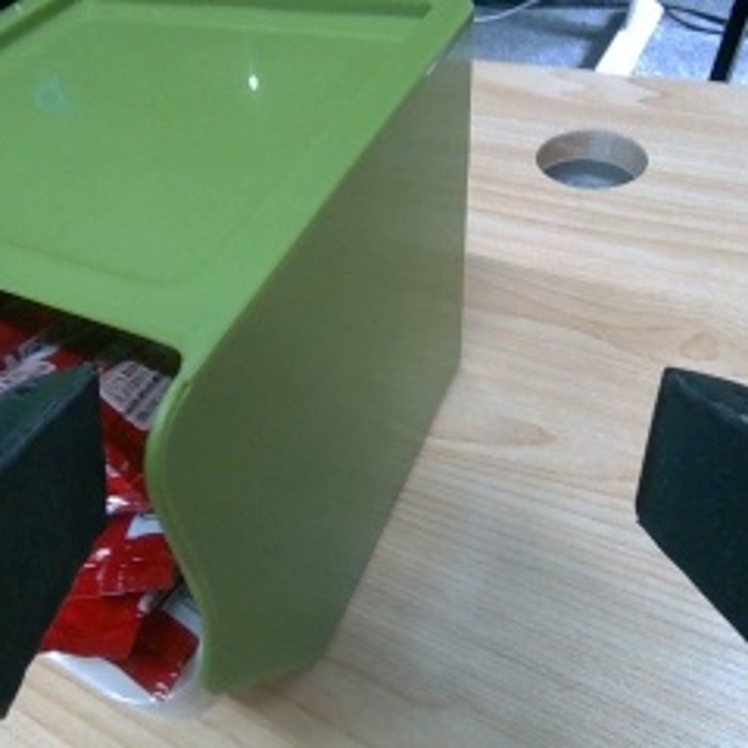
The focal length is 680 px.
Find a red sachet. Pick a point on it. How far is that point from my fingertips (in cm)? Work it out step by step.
Where the fingertips would meet: at (357, 413), depth: about 11.2 cm
Red sachet: at (129, 565), depth: about 12.5 cm
Forward = object depth - fingertip depth = 12.5 - 11.2 = 1.3 cm
Right of the fingertips: about -4.1 cm
Down from the fingertips: about 2.9 cm
Distance = sqrt(forward^2 + right^2 + down^2) = sqrt(1.3^2 + (-4.1)^2 + 2.9^2) = 5.2 cm
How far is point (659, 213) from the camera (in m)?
0.29
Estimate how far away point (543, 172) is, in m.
0.34
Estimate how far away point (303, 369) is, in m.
0.12
